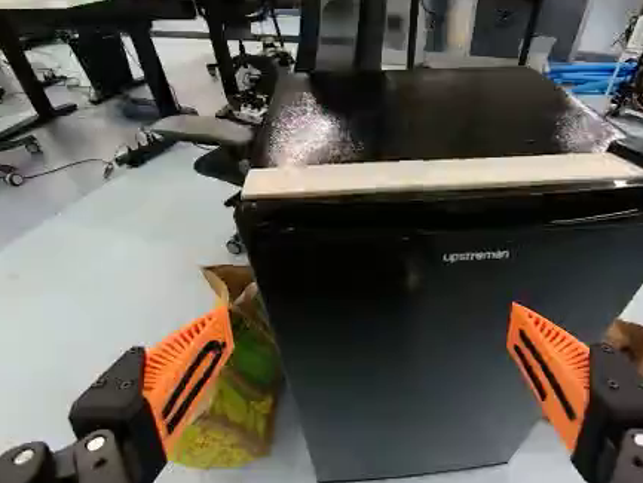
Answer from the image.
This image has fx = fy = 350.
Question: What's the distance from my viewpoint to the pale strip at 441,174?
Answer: I'd estimate 34.6 centimetres.

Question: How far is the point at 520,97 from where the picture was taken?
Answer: Around 48.3 centimetres.

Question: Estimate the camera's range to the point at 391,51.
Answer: Around 308.2 centimetres.

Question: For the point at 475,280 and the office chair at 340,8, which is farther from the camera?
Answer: The more distant is the office chair at 340,8.

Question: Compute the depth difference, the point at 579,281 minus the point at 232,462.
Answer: -48.9 centimetres, approximately.

